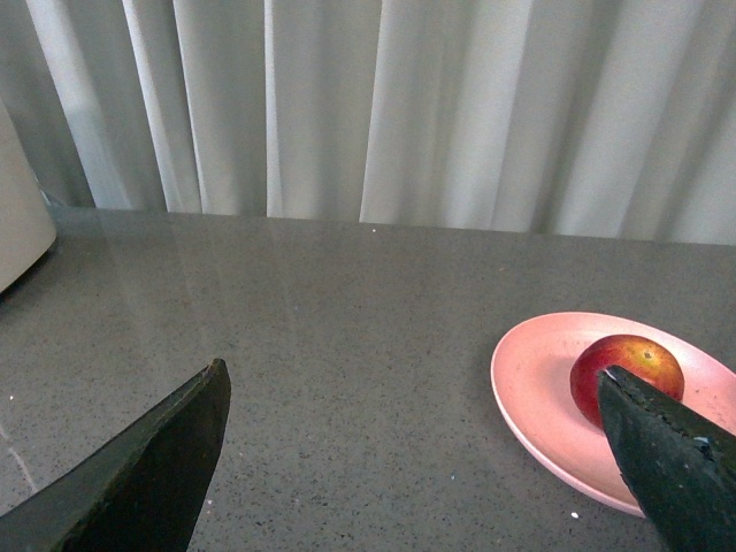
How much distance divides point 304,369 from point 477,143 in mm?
413

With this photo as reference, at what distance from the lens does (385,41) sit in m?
0.574

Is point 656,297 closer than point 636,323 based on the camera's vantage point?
No

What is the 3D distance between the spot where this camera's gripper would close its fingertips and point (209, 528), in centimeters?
28.1

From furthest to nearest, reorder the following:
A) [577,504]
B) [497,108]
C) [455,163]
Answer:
[455,163]
[497,108]
[577,504]

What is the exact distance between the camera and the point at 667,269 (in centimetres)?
61.8

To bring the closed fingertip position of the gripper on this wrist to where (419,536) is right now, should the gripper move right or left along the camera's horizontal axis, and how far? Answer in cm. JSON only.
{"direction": "right", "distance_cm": 2.6}

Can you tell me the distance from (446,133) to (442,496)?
504 millimetres

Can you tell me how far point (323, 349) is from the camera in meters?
0.475

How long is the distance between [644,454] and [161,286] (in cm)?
58.4

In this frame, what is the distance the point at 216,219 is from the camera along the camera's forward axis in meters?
0.759

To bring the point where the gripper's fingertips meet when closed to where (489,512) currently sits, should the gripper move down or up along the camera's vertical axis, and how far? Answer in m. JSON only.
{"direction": "down", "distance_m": 0.142}

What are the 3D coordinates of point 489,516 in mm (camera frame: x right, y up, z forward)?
(86, -165, 321)

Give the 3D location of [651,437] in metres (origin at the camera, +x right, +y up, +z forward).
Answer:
(0.052, -0.028, 0.083)

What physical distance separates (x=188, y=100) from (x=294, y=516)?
0.558 m

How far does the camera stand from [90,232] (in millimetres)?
709

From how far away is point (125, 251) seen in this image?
0.659 meters

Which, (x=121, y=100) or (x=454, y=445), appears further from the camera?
(x=121, y=100)

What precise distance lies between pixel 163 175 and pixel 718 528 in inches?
30.93

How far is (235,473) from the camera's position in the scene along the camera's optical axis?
0.348 meters

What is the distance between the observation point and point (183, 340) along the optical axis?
19.10 inches

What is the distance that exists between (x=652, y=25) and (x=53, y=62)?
2.590 ft

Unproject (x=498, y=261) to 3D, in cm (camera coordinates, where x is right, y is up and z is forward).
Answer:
(18.2, 2.9, 63.5)

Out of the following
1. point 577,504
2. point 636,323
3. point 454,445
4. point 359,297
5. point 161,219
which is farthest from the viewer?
point 161,219

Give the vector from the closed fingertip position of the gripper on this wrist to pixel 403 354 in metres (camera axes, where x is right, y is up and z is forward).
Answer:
(0.028, -0.052, 0.364)

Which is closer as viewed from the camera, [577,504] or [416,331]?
[577,504]

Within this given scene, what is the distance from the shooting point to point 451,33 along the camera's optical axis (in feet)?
1.945
